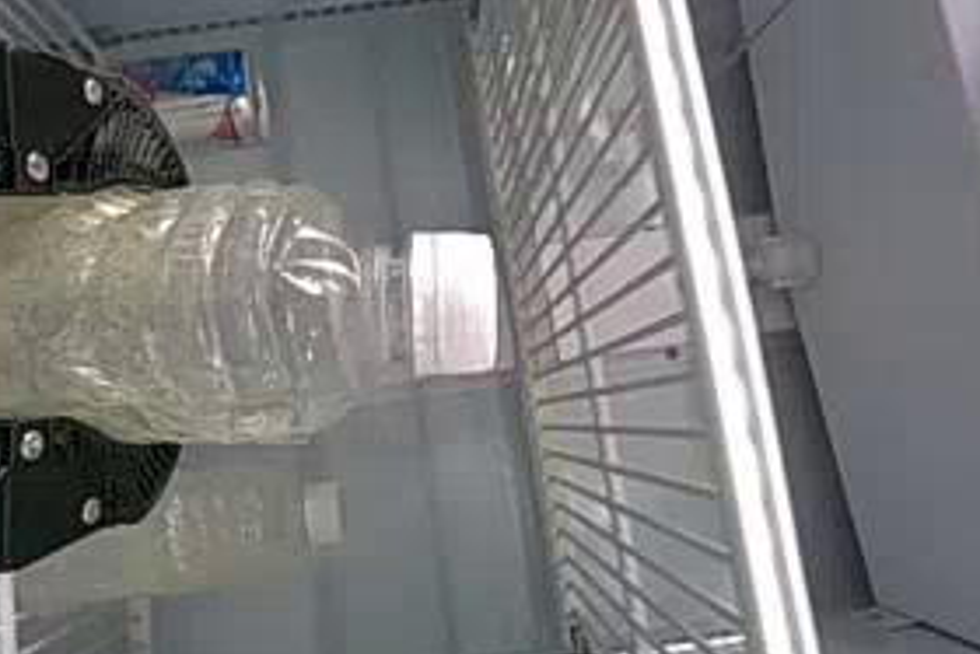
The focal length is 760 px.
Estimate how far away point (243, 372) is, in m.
0.142
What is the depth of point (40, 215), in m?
0.141
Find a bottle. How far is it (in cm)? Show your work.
Location: (187, 313)
Edges: (147, 194), (147, 442)
Span in pixels = 442 - 194 = 248 px
True span ~ 4.9 cm
Depth = focal length * true span / span in pixels = 760 * 4.9 / 248 = 15.0 cm
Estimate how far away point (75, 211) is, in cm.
14.2
